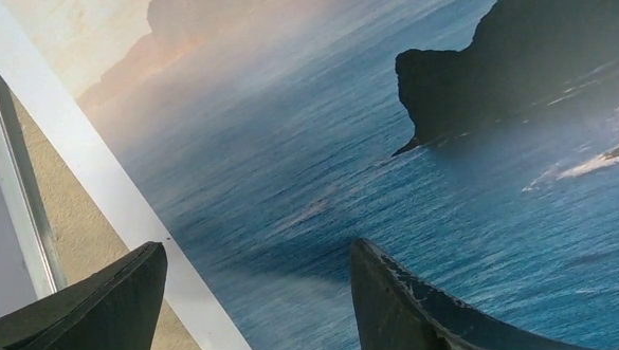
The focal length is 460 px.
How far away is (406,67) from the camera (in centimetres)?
13.4

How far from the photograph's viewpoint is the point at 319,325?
163mm

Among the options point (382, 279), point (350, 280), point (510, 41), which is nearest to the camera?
point (382, 279)

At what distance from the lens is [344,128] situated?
0.140 meters

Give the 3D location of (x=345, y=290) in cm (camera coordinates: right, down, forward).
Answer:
(1.2, 4.0, 15.8)

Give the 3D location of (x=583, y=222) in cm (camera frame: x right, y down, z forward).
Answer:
(8.5, 1.5, 14.6)

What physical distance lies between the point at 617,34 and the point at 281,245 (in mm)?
115

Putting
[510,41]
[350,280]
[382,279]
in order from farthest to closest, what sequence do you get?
[350,280]
[510,41]
[382,279]

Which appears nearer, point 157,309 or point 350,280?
point 157,309

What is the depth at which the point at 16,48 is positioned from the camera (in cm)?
13.8

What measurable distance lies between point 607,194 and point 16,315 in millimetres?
159

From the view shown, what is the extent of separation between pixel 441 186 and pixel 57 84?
0.127 metres

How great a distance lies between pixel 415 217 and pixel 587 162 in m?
0.053

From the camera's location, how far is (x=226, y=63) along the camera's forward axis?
13.6cm

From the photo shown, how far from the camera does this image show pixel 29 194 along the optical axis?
16.0cm

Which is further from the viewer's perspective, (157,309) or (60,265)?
(60,265)

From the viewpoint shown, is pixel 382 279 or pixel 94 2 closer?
pixel 382 279

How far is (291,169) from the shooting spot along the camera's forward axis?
0.145 metres

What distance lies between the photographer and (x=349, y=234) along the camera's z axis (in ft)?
0.496

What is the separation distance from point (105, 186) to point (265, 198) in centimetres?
5.5

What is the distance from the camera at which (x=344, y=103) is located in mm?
138

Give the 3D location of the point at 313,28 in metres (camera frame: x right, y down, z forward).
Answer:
(0.001, -0.042, 0.132)

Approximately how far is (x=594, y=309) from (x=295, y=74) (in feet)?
0.410
